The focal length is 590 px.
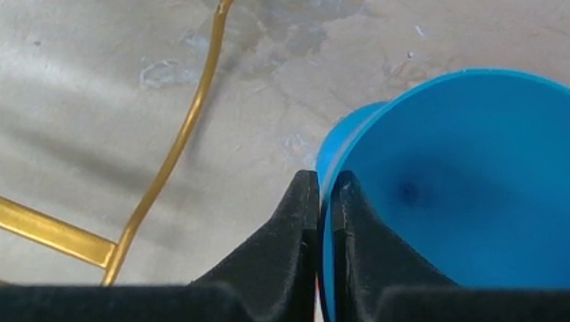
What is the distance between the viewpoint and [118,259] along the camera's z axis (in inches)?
9.85

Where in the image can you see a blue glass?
(505,188)

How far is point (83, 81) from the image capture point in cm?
29.2

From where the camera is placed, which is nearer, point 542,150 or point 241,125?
point 542,150

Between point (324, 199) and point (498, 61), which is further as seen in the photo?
point (498, 61)

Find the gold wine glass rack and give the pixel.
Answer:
(18, 219)

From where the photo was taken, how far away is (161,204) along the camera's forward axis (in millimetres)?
296

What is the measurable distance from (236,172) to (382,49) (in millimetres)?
95

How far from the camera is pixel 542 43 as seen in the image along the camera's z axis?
0.935 ft

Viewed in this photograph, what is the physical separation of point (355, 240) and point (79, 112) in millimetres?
228

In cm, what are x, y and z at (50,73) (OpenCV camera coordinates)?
(-11.3, -4.3, 29.2)

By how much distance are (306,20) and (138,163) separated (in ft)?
0.354

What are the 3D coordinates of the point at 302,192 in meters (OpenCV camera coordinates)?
(0.004, 0.007, 0.125)

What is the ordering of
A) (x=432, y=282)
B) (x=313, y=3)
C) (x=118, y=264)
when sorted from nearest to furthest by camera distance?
(x=432, y=282), (x=118, y=264), (x=313, y=3)

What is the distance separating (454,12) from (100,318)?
0.280 meters

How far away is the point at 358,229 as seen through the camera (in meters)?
0.102

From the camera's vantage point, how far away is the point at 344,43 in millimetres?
287

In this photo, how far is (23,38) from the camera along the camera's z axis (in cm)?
29.0

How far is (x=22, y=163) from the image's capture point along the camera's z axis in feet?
0.970
